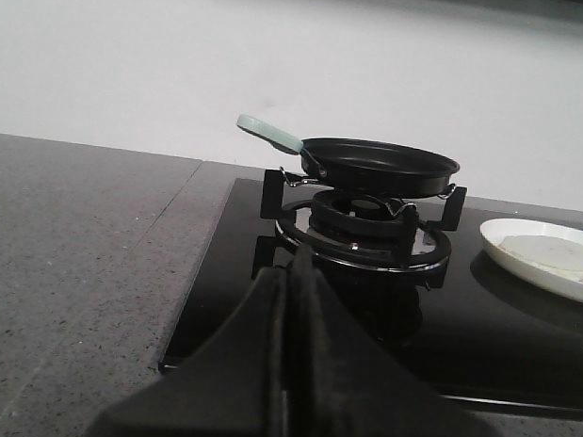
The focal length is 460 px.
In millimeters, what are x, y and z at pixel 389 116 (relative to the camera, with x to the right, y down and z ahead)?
(152, -159, 710)

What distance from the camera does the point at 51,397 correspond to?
0.229 meters

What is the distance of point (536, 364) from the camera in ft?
0.995

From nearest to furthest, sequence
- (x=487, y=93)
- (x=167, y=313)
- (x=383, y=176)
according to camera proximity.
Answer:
(x=167, y=313)
(x=383, y=176)
(x=487, y=93)

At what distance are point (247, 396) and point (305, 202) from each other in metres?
0.468

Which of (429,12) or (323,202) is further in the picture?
(429,12)

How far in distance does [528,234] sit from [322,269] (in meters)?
0.263

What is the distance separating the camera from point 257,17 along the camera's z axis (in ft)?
2.146

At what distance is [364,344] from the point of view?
0.083 metres

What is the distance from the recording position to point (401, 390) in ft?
0.219

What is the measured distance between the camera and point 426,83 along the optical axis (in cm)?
69.4

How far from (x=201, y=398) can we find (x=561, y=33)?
2.609 ft

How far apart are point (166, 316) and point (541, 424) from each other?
0.228 metres

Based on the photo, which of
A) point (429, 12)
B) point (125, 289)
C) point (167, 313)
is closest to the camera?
point (167, 313)

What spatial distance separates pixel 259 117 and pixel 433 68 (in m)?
0.273

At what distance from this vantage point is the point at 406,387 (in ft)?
0.222

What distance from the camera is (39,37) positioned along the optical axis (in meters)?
0.657

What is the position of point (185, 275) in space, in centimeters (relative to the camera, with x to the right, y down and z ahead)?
(-8.3, 4.4, 36.2)

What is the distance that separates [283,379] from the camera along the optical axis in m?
0.091

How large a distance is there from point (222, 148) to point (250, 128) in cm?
36.6

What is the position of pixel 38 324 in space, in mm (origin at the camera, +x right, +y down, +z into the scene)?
(-150, 63, 281)

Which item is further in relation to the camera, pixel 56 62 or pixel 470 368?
pixel 56 62

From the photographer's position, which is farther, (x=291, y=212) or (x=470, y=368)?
(x=291, y=212)
